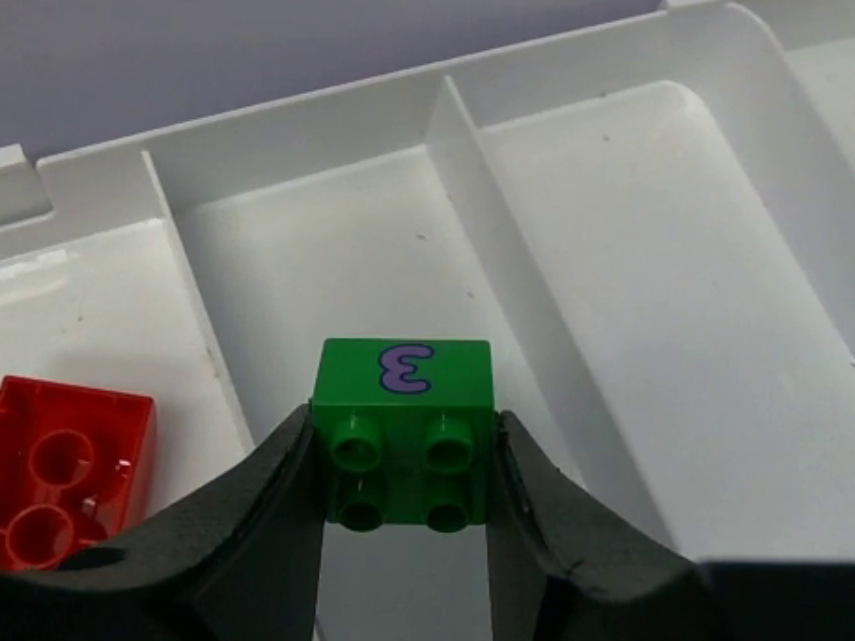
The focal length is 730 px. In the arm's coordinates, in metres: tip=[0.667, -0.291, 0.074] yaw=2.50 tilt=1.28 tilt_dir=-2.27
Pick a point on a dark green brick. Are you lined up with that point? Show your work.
Dark green brick: pixel (404, 432)
Where the gripper would land, going straight down: (409, 422)
Gap right in the image ≈ -0.003 m
Gap up in the image ≈ -0.007 m
Image right, in the arm's axes = (cos(yaw), sin(yaw)) = (cos(2.50), sin(2.50)) = (-0.801, 0.598)
Image up, in the arm's axes = (-sin(yaw), cos(yaw)) = (-0.598, -0.801)
Move = gap right * image right + gap up * image up = -0.003 * (-0.801, 0.598) + (-0.007) * (-0.598, -0.801) = (0.007, 0.004) m
Goal = tip + move = (0.667, -0.291) + (0.007, 0.004) = (0.674, -0.287) m
Length of the move = sqrt(0.007^2 + 0.004^2) = 0.008 m
Lined up (within 0.02 m)? 0.008 < 0.02, so yes
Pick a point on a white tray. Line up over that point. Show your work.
White tray: pixel (460, 107)
Where the gripper would land, going straight down: (409, 422)
Gap right in the image ≈ 0.013 m
Gap up in the image ≈ 0.091 m
Image right, in the arm's axes = (cos(yaw), sin(yaw)) = (cos(2.50), sin(2.50)) = (-0.801, 0.598)
Image up, in the arm's axes = (-sin(yaw), cos(yaw)) = (-0.598, -0.801)
Move = gap right * image right + gap up * image up = 0.013 * (-0.801, 0.598) + 0.091 * (-0.598, -0.801) = (-0.065, -0.065) m
Goal = tip + move = (0.667, -0.291) + (-0.065, -0.065) = (0.602, -0.356) m
Length of the move = sqrt((-0.065)^2 + (-0.065)^2) = 0.092 m
Already lined up (within 0.02 m)? 0.092 >= 0.02, so no
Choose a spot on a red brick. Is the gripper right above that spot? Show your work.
Red brick: pixel (53, 471)
Where the gripper would land, going straight down: (409, 422)
Gap right in the image ≈ -0.073 m
Gap up in the image ≈ -0.009 m
Image right, in the arm's axes = (cos(yaw), sin(yaw)) = (cos(2.50), sin(2.50)) = (-0.801, 0.598)
Image up, in the arm's axes = (-sin(yaw), cos(yaw)) = (-0.598, -0.801)
Move = gap right * image right + gap up * image up = -0.073 * (-0.801, 0.598) + (-0.009) * (-0.598, -0.801) = (0.064, -0.036) m
Goal = tip + move = (0.667, -0.291) + (0.064, -0.036) = (0.731, -0.327) m
Length of the move = sqrt(0.064^2 + (-0.036)^2) = 0.073 m
Lined up (within 0.02 m)? 0.073 >= 0.02, so no
